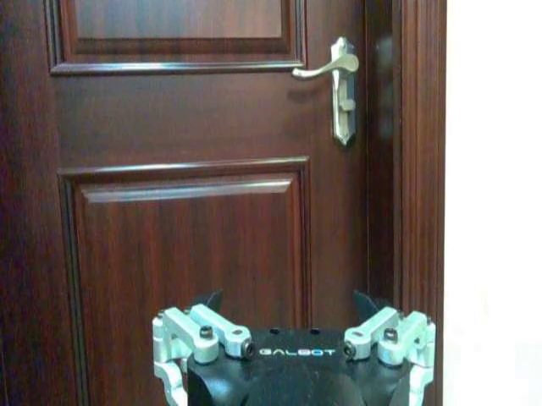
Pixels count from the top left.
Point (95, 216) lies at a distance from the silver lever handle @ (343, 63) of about 49.4 cm.
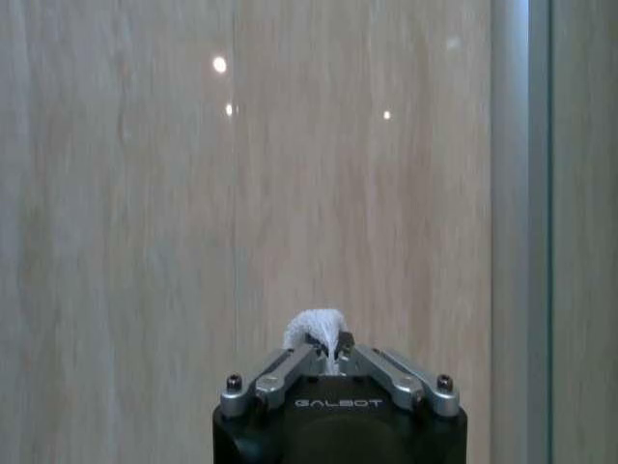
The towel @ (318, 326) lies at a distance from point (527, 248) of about 21.6 cm.
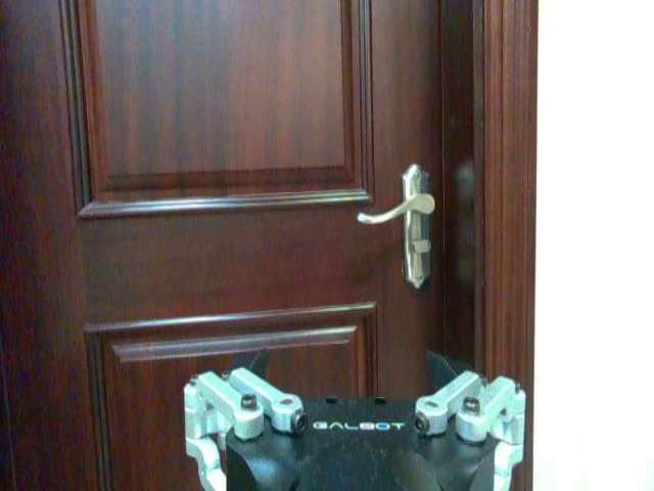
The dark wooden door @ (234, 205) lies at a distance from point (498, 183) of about 38.3 cm.
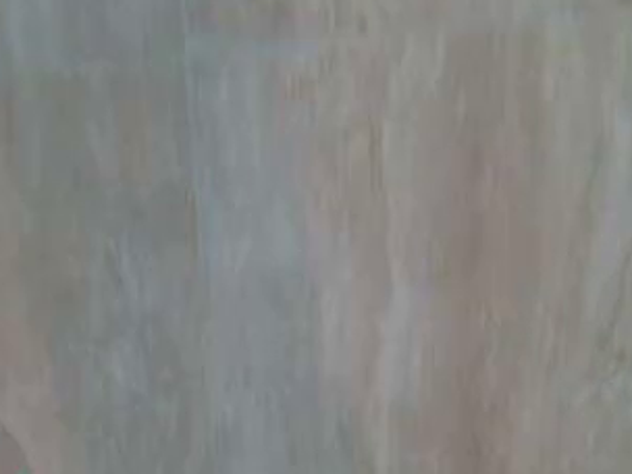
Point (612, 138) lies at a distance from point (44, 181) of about 22.2 cm.
